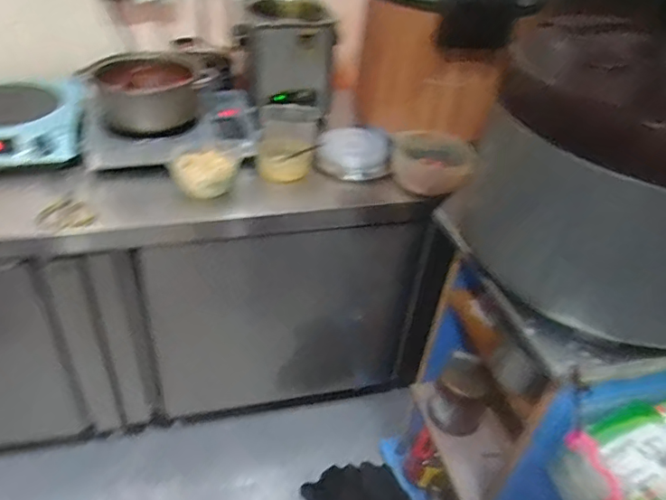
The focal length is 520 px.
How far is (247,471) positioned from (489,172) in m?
1.040

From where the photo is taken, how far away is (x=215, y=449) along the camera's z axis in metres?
1.436

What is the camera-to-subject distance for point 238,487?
55.37 inches

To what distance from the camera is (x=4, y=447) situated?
1392 millimetres

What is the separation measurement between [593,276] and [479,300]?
0.208 m

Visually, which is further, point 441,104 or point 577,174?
point 441,104

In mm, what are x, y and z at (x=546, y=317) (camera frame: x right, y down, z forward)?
(307, 98, 777)

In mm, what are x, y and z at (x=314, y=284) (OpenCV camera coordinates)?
(-56, 98, 1481)

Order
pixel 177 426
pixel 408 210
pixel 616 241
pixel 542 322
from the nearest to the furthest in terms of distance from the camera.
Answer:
pixel 542 322, pixel 616 241, pixel 408 210, pixel 177 426

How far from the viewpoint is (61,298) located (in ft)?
3.465

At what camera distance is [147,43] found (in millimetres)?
1460

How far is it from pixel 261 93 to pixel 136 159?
1.216 ft

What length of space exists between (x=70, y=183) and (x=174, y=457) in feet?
2.600

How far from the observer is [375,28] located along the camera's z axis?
1284mm

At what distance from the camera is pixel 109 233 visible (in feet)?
3.254

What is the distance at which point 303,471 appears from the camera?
145.2 centimetres

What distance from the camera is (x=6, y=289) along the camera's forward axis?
1.208 metres

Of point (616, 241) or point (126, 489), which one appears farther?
point (126, 489)

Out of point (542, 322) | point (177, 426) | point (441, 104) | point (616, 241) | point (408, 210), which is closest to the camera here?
point (542, 322)

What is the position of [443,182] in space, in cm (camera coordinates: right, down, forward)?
(22.3, -13.8, 108.1)

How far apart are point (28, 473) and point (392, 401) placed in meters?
1.045

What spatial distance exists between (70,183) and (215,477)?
0.868 m

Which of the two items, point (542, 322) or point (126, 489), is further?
point (126, 489)
